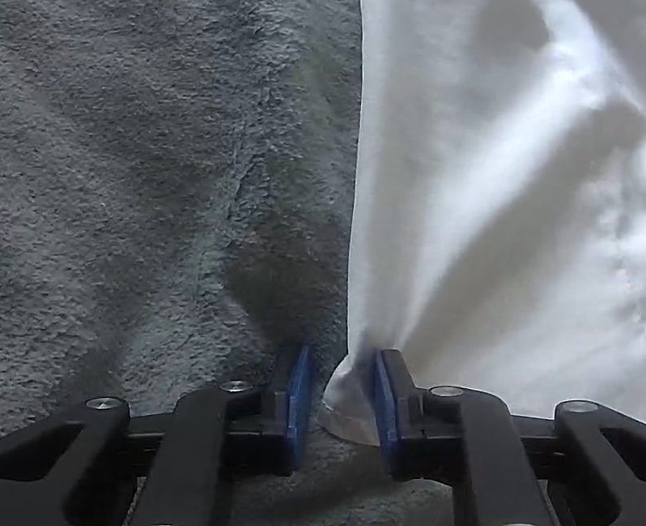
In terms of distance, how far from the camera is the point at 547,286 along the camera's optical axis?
182 millimetres

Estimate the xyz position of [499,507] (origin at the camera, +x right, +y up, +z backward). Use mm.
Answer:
(21, -30, -68)

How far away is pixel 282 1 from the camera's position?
0.18 metres

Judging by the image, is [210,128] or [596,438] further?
[210,128]

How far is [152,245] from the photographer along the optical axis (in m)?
0.15

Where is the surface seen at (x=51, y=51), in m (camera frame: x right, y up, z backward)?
(-0.078, 0.059, -0.153)

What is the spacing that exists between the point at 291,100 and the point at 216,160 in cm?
3.0

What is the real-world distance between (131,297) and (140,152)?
0.131 ft

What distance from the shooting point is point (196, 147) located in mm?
161

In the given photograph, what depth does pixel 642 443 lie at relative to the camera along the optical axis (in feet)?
0.27

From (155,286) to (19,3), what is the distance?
3.72 inches

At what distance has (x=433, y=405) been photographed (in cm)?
10.3

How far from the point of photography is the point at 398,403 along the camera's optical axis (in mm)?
106

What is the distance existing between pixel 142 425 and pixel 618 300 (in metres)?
0.17

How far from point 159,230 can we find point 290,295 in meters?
0.04

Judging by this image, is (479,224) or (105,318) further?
(479,224)

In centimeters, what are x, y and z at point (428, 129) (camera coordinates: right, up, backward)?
(3.2, 4.0, -17.8)

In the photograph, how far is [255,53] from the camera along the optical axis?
17.4 centimetres

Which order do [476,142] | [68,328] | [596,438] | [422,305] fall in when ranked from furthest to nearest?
1. [476,142]
2. [422,305]
3. [68,328]
4. [596,438]

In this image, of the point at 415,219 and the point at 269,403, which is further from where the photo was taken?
the point at 415,219

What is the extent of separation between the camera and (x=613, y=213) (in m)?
0.20

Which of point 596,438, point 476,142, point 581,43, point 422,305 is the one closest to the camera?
point 596,438

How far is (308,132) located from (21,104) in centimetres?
8.2
